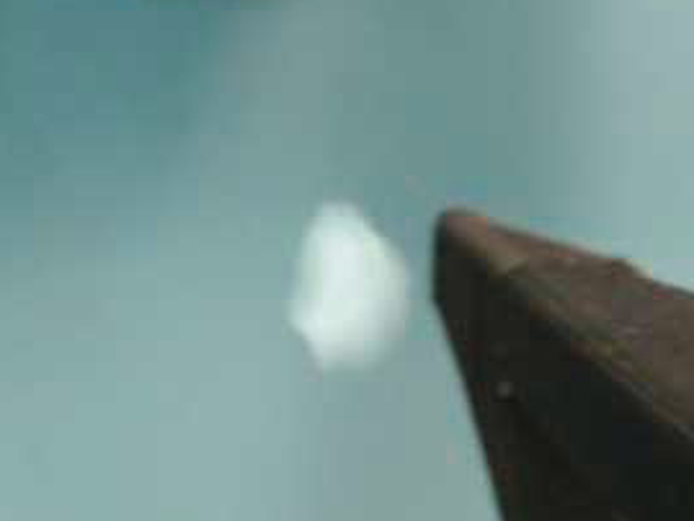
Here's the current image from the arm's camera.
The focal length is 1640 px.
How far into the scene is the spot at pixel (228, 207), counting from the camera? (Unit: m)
0.224
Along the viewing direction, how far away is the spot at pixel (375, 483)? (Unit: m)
0.228
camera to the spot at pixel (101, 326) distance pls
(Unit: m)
0.222
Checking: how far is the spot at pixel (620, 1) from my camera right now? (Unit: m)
0.230
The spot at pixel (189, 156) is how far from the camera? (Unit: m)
0.223
